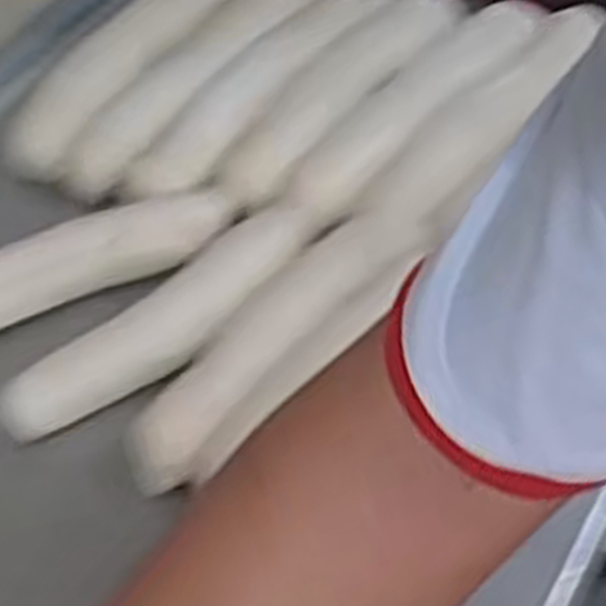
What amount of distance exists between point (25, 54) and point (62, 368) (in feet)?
1.365

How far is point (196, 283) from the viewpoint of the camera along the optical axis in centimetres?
78.2

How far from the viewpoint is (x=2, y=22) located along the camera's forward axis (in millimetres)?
1113

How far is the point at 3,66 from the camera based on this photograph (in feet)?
3.454

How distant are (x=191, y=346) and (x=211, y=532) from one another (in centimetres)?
39.6

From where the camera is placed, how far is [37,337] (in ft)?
2.754

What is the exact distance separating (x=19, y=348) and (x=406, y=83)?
1.126 ft

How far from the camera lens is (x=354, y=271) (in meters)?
0.780

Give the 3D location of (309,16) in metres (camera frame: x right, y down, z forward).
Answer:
(0.007, -0.236, 0.976)

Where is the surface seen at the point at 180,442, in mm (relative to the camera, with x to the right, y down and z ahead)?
(-71, 82, 704)

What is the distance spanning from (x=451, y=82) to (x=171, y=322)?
0.294 metres

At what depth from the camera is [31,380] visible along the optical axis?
2.462 ft

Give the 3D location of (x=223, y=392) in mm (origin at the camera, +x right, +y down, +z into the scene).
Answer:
(-47, 55, 725)

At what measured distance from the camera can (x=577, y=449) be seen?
0.349m

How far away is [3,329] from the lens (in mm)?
830

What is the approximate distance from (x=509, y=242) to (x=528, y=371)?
0.038 m

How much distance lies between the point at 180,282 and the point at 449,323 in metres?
0.448

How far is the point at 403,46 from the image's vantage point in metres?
0.934
